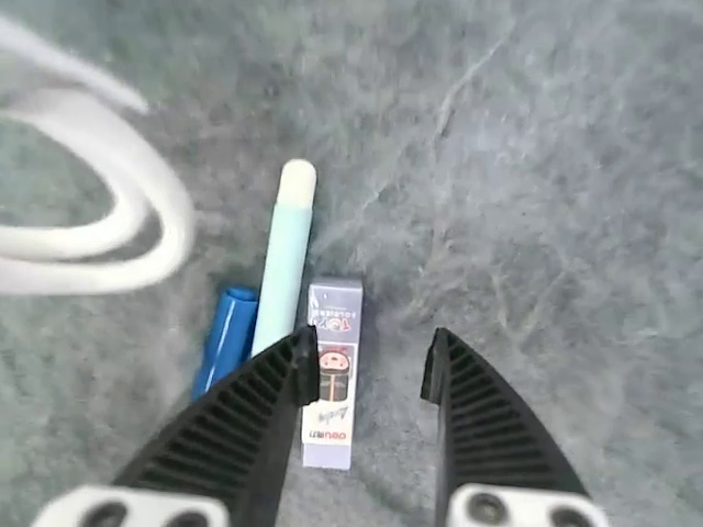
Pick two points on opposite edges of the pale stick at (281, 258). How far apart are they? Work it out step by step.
Real size: about 1.2 cm
Edges: (266, 256), (304, 262)
Apparent size = sqrt((304 - 266)^2 + (262 - 256)^2) = 38 px
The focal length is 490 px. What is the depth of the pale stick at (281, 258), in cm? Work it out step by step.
Distance = focal length * real size / apparent size = 490 * 1.2 / 38 = 15.5 cm
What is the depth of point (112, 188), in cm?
15.9
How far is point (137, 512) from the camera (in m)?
0.071
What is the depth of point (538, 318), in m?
0.162
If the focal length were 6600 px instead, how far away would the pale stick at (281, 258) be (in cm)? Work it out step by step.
Distance = focal length * real size / apparent size = 6600 * 1.2 / 38 = 208.4 cm
